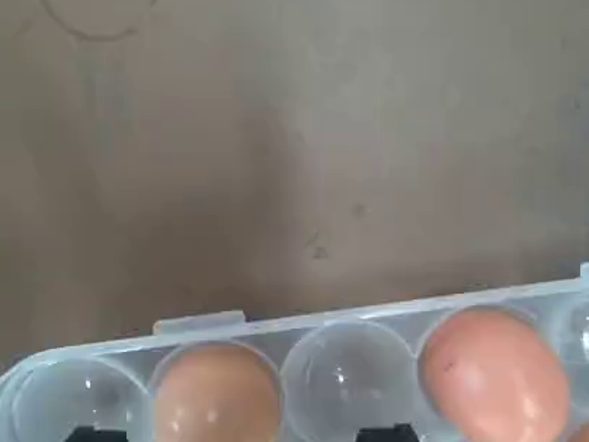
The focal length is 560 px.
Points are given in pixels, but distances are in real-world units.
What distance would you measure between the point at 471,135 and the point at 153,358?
141 millimetres

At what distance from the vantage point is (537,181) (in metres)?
0.22

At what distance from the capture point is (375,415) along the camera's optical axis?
20.4 cm

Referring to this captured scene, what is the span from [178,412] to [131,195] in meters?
0.08

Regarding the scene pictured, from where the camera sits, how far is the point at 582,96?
21.3cm

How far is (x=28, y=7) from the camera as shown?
20.1 cm

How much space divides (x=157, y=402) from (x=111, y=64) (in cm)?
12.0

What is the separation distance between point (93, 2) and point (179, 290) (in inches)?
4.24

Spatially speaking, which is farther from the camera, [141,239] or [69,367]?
[141,239]

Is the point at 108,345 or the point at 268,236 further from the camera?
the point at 268,236

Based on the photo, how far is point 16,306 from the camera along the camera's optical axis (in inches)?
8.38

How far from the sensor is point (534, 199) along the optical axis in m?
0.22

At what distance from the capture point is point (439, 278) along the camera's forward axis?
0.719 ft

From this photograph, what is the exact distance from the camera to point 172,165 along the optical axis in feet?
0.69

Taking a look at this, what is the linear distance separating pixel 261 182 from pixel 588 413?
148mm

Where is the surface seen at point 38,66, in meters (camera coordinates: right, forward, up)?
(-0.092, 0.203, 0.055)

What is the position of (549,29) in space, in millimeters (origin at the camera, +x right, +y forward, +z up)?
(92, 210, 69)

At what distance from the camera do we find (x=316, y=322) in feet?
0.61

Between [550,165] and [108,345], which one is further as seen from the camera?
[550,165]

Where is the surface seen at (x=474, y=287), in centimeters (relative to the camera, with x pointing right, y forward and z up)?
(7.0, 22.0, -2.6)

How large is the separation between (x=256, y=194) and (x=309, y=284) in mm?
40
